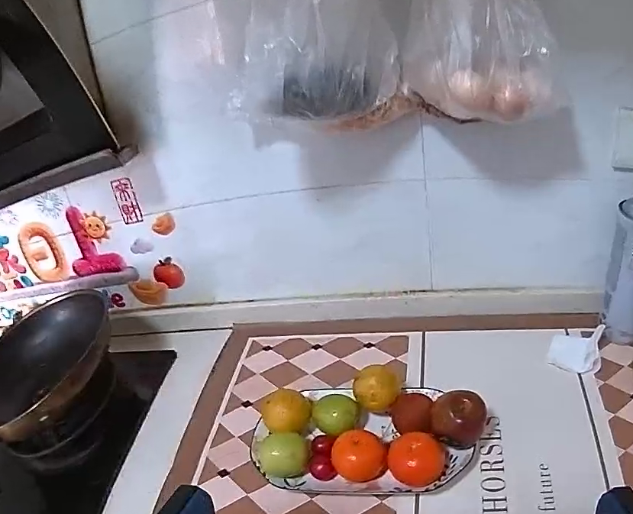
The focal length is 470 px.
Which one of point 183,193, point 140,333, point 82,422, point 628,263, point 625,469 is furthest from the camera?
point 140,333

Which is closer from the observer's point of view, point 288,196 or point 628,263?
point 628,263

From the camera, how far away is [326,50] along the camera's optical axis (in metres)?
0.47

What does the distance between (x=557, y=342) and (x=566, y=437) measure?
171 millimetres

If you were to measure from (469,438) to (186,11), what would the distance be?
2.132ft

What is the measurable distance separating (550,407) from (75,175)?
0.74 meters

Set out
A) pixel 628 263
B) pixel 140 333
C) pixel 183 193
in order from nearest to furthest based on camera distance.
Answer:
1. pixel 628 263
2. pixel 183 193
3. pixel 140 333

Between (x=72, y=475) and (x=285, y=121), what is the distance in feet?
1.90

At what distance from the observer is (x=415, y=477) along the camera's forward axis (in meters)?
0.45

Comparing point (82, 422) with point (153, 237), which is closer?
point (82, 422)

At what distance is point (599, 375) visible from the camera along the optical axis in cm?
56.2

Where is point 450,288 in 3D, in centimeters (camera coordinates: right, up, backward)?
(21.1, -4.7, -72.4)

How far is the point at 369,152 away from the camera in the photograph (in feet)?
2.09

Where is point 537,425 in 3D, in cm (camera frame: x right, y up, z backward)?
(27.7, -20.7, -51.7)

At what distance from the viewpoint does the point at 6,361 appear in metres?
0.71

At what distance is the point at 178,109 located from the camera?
649 millimetres

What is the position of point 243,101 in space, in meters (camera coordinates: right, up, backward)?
(-0.081, 0.167, -0.482)

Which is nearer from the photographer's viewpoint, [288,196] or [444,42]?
[444,42]

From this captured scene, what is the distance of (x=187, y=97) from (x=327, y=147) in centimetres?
21.7

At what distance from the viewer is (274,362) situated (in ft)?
2.40

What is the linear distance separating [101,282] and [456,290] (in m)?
0.66

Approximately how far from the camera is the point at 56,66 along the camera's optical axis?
496 millimetres

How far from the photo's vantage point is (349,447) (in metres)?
0.49
